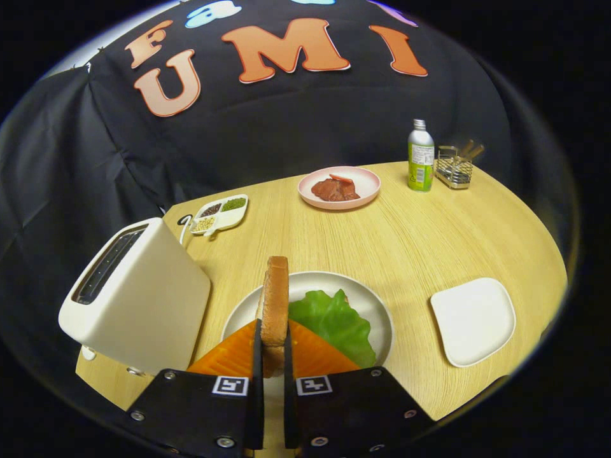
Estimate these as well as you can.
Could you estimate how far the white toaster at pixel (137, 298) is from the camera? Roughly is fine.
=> approx. 15 centimetres
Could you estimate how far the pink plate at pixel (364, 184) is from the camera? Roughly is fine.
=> approx. 53 centimetres
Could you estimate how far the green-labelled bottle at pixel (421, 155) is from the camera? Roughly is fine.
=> approx. 40 centimetres
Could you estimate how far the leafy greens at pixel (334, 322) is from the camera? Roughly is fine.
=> approx. 20 centimetres
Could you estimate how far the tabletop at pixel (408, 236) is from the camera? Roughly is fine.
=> approx. 35 centimetres
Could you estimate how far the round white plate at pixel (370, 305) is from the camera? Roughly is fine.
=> approx. 23 centimetres
